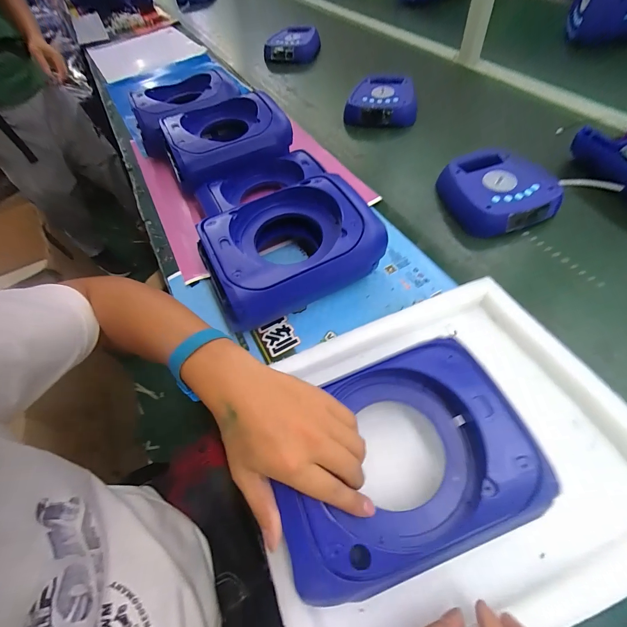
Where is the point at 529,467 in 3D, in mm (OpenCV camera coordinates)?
(168, 120, 245)

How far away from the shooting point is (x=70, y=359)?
302mm

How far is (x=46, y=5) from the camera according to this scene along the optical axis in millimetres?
1484

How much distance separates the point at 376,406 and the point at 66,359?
0.308m

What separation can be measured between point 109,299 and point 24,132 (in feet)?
4.368

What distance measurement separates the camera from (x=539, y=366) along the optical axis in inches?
13.86

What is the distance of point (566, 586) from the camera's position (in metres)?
0.247

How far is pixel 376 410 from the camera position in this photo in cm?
33.4

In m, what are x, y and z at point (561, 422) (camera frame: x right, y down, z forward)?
(0.255, 0.112, 0.324)

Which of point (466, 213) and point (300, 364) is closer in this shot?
point (300, 364)

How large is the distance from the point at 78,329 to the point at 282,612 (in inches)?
12.10

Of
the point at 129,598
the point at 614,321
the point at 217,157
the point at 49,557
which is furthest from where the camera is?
the point at 217,157

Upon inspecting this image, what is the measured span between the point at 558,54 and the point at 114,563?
1720 mm

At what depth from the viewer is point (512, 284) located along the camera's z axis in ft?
1.578

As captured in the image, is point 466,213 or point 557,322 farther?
point 466,213

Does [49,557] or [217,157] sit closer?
[49,557]

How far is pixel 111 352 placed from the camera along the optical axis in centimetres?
126.4

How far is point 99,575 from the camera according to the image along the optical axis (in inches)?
11.25

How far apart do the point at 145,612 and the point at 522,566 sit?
35.0 centimetres

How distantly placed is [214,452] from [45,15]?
88.17 inches

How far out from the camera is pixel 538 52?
3.589ft

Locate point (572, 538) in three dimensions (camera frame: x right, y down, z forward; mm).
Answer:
(224, 195, 272)

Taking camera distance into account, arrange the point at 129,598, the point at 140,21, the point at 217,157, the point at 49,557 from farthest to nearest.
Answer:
the point at 140,21, the point at 217,157, the point at 129,598, the point at 49,557
